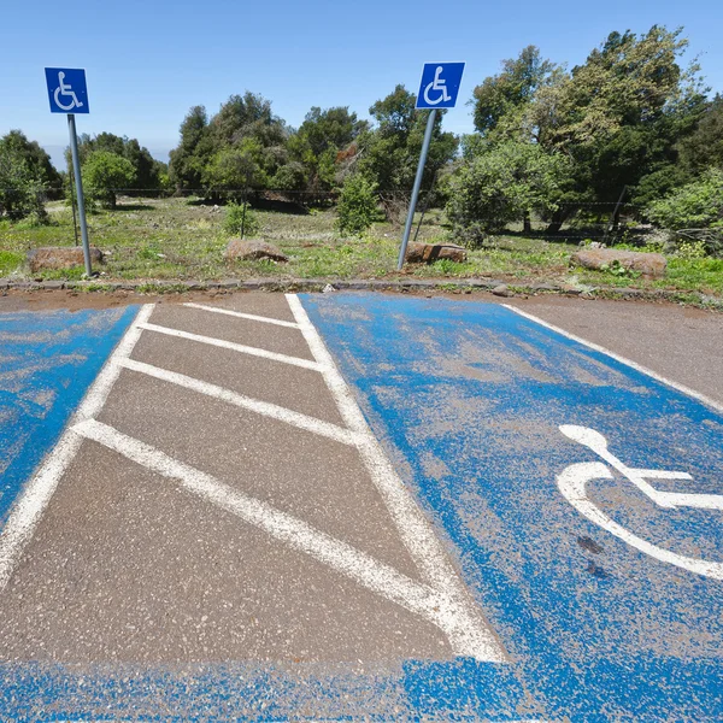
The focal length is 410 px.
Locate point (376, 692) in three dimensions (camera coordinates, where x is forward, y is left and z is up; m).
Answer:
(1.62, -0.06, -1.31)

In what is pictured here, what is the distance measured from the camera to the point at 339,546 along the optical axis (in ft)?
7.20

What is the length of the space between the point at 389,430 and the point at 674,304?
21.1 ft

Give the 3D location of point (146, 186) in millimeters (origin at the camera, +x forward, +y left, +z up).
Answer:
(48750, 25673, 20927)

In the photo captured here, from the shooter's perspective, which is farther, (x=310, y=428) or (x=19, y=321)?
(x=19, y=321)

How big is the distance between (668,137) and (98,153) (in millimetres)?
44022

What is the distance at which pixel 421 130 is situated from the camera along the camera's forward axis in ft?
114

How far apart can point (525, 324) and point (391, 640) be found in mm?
4791

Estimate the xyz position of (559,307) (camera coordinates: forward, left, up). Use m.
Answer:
(6.50, -3.15, 0.85)

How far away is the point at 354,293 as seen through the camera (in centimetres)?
658

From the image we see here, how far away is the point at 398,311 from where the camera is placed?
19.4ft

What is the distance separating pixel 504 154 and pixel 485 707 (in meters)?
19.1

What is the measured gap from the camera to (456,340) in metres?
5.00

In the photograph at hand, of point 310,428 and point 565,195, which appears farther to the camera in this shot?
point 565,195

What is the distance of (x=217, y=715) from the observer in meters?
1.52

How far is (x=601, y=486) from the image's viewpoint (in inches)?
106

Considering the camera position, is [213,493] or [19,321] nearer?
[213,493]

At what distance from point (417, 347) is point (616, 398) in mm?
2022

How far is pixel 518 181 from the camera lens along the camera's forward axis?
16.6m

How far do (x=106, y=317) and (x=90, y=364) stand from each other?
1.44 metres

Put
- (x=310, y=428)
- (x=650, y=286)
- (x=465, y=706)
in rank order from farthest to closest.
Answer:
1. (x=650, y=286)
2. (x=310, y=428)
3. (x=465, y=706)

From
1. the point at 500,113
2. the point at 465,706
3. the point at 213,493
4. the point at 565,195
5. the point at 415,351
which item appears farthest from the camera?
the point at 500,113

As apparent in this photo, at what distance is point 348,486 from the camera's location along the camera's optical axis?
2615mm
